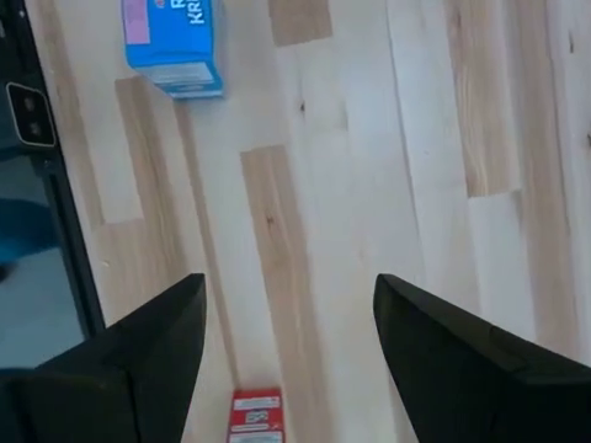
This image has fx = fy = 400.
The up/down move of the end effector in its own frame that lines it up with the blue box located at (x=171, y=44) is 0.070 m up.
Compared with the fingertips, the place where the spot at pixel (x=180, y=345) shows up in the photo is lower.
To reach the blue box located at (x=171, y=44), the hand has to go left.
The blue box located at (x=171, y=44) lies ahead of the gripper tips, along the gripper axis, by 0.120 m.
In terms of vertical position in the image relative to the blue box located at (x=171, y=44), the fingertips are further down.
